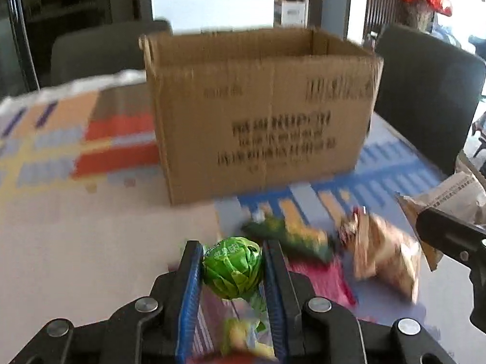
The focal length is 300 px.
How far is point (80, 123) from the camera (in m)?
0.474
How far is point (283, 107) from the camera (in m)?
0.267
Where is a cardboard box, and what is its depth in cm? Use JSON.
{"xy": [258, 108], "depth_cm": 26.0}
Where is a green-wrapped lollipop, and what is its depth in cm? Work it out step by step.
Position in the image: (231, 263)
Edge pixels: (231, 237), (232, 299)
Size in pixels = sqrt((232 - 231)^2 + (299 - 237)^2) = 62 px
True size: about 2.3 cm
Distance from the camera = focal length * true size / size in pixels = 300 * 2.3 / 62 = 11.1 cm
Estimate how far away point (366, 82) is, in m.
0.270
